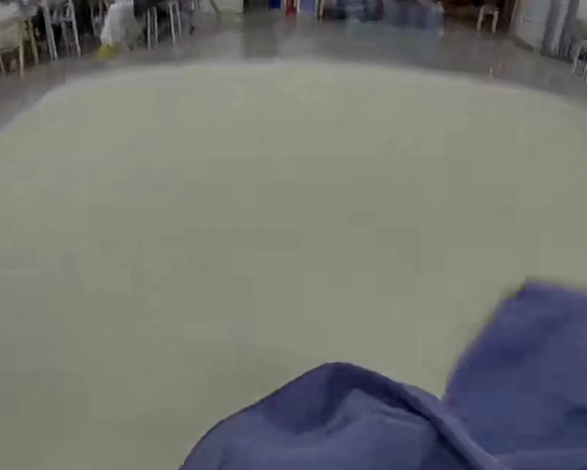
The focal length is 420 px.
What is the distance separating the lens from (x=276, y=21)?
5536 mm

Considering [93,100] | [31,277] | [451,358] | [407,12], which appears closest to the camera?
[451,358]

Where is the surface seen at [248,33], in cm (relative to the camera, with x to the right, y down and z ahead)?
(-56.0, -243.4, 476.7)

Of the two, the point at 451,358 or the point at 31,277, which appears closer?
the point at 451,358

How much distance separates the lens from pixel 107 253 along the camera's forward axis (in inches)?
18.41

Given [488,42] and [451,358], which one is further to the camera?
[488,42]

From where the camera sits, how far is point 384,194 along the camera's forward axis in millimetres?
572

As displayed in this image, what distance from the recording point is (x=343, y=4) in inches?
218.92

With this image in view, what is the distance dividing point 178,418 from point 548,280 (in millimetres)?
420

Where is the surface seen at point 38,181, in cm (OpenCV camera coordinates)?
(-42.6, -10.7, 63.8)

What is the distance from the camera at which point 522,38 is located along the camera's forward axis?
5.761 m

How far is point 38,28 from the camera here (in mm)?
4272

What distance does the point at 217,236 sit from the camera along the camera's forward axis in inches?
19.31

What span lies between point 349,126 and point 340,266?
0.413m

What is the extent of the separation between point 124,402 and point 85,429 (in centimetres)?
3.9

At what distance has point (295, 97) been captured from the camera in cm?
92.2

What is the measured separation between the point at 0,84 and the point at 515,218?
508.6cm

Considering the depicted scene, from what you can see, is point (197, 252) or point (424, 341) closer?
point (424, 341)

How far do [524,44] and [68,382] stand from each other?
7497mm

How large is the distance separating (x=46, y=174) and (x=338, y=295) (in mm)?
563

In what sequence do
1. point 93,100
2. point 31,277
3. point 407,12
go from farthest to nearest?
1. point 407,12
2. point 93,100
3. point 31,277

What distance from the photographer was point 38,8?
13.506 ft

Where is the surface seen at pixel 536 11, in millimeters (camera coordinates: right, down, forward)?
(3514, -3612, 5277)
